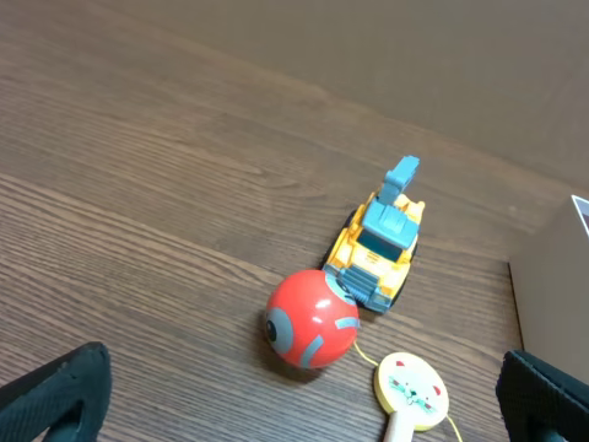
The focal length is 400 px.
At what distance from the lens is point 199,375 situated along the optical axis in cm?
23.4

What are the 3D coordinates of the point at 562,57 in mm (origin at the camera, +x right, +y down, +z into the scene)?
(343, -210, 494)

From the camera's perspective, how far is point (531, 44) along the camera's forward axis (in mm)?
495

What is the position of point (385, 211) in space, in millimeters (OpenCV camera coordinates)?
(66, -7, 284)

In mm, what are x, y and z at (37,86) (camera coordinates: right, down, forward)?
(-254, -133, 400)

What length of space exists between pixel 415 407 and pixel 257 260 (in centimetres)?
15.0

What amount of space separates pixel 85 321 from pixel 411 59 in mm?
499

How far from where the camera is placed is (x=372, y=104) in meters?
0.588

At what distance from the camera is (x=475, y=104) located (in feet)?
1.822

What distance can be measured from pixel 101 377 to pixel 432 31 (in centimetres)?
55.2

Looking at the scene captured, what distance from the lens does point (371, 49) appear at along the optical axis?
54.2 cm

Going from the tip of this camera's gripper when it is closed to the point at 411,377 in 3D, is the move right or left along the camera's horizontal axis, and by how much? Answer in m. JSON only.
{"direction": "right", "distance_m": 0.075}

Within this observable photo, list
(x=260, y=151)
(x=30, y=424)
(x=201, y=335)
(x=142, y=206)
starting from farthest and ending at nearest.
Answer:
1. (x=260, y=151)
2. (x=142, y=206)
3. (x=201, y=335)
4. (x=30, y=424)

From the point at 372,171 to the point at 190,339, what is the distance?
289 mm

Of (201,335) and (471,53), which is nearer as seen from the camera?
(201,335)

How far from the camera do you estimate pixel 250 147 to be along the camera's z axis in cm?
42.4

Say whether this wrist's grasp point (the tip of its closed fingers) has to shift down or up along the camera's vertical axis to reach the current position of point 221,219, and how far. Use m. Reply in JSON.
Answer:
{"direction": "up", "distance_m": 0.036}

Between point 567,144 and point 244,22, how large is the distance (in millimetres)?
493

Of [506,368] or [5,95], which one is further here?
[5,95]

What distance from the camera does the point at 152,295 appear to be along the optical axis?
0.868 ft

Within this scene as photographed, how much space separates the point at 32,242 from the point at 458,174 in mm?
462

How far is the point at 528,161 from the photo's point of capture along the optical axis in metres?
0.586

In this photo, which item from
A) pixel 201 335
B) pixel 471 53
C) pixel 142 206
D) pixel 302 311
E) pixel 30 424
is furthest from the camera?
pixel 471 53

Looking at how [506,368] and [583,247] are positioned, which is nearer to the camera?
[506,368]

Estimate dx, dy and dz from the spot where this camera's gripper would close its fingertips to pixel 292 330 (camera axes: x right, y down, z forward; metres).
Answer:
(-0.003, 0.027, 0.127)

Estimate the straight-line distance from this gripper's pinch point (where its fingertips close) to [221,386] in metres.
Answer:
0.158

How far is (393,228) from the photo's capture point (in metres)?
0.276
